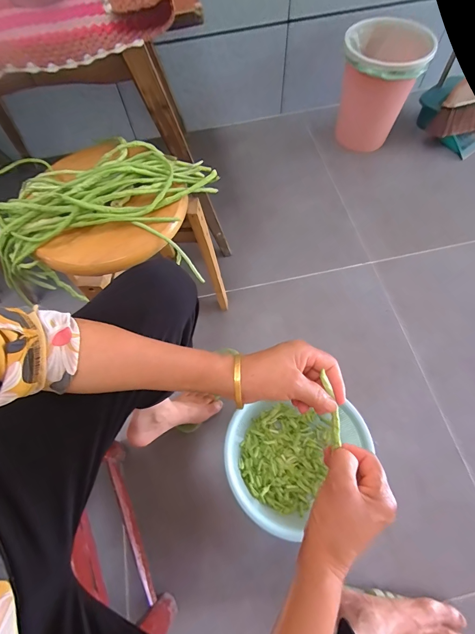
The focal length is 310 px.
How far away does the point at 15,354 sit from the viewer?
272 millimetres

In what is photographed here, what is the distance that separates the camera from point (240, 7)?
104.7 centimetres

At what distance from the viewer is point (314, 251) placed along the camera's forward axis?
1065 mm

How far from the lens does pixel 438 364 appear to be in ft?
2.736

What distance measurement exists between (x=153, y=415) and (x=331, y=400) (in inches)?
17.09

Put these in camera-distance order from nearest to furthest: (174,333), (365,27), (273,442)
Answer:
(174,333), (273,442), (365,27)

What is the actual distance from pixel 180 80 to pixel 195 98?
3.24 inches

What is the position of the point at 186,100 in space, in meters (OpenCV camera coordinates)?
(-0.199, -0.837, 1.217)

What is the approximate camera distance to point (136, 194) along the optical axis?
516 mm

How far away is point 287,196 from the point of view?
4.037 feet

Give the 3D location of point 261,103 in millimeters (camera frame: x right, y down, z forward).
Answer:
(97, -871, 1278)

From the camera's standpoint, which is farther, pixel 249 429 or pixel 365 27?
pixel 365 27

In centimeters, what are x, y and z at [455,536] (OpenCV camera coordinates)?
(46.3, 46.4, 66.5)

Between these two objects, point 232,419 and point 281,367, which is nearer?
point 281,367

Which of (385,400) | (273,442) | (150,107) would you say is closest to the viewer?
(150,107)

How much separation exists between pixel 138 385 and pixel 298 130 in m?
1.286

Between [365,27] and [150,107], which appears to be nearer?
[150,107]

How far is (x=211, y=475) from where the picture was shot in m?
0.789

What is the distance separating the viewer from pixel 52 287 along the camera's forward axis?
2.092 ft

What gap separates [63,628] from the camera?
32.9 cm

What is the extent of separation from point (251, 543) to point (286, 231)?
37.43 inches

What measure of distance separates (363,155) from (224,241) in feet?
2.301

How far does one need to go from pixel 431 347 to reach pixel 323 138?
873mm
